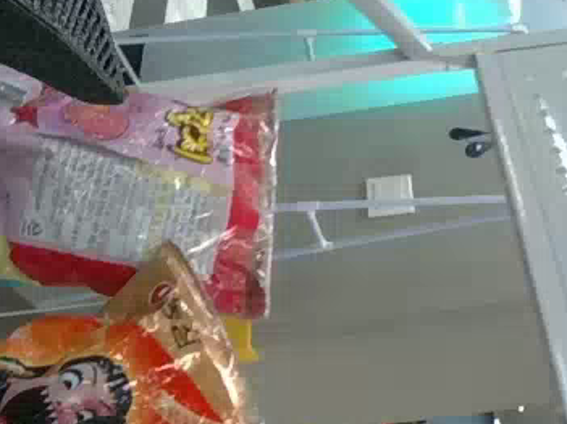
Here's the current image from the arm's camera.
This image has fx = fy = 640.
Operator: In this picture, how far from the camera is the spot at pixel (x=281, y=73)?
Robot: 46.6cm
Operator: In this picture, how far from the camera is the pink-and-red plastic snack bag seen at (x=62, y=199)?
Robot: 34.3cm
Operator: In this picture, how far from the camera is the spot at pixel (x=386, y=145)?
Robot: 171.8cm
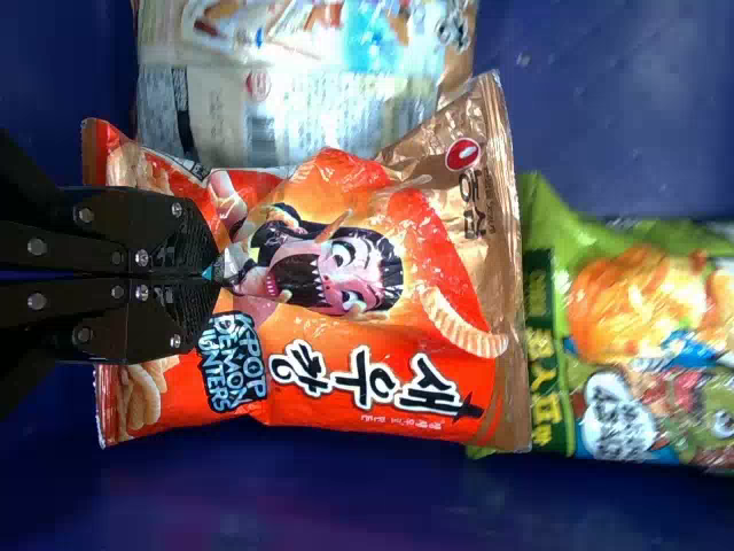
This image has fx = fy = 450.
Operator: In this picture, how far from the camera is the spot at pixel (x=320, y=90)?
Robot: 19.2cm
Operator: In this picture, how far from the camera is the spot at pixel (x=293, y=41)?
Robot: 18.5cm
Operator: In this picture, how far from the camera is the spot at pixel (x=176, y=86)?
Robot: 19.8cm
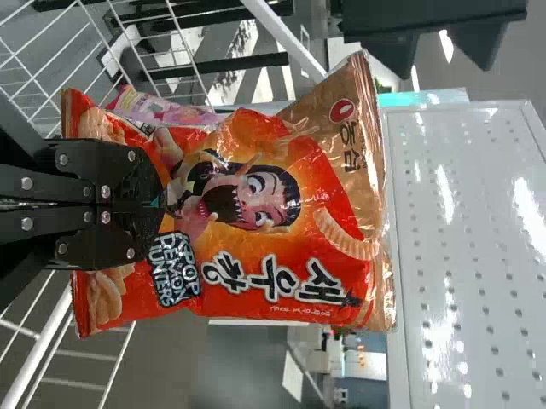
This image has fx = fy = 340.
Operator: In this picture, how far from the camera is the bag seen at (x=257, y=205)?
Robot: 16.6cm
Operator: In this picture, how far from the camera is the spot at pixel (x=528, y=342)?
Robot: 26.5cm
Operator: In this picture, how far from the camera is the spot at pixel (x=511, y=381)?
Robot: 25.2cm
